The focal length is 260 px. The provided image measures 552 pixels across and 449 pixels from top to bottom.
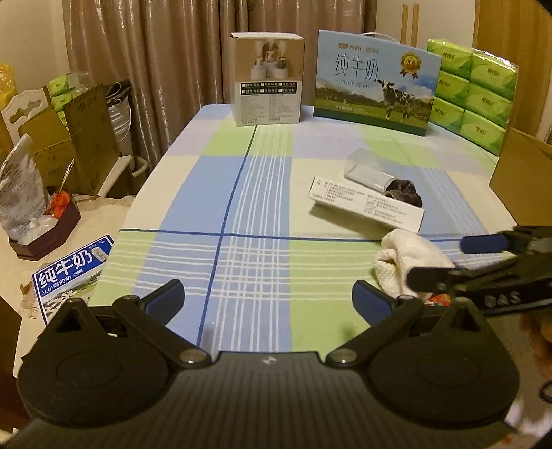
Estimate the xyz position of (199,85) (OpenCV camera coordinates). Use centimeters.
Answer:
(-37.8, -72.7, 122.8)

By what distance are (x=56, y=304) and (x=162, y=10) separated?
1.38m

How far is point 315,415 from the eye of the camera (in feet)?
0.14

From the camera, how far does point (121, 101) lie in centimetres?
104.2

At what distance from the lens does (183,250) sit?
25.4 cm

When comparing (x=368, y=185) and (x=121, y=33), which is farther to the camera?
(x=121, y=33)

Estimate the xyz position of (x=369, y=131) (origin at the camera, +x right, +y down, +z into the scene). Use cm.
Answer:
(20.7, -18.5, 48.9)

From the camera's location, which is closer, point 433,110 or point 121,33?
point 433,110

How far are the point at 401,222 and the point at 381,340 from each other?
0.20 meters

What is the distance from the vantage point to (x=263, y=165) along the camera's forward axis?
1.232 feet

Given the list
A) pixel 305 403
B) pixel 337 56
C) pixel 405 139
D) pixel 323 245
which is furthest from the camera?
pixel 405 139

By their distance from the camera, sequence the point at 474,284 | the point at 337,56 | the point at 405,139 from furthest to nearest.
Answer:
1. the point at 405,139
2. the point at 337,56
3. the point at 474,284

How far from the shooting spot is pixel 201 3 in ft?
3.05

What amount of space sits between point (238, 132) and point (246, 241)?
0.27 metres

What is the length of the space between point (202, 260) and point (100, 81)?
1629mm

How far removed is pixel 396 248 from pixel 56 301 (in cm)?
53.8

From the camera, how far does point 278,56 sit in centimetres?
40.2

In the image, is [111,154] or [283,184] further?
[111,154]

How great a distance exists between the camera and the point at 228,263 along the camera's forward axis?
243 mm

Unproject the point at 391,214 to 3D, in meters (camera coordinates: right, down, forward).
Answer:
(0.122, -0.006, 0.239)

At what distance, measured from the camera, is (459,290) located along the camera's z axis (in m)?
0.12

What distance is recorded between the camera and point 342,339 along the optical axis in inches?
7.28

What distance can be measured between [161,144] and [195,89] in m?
0.40
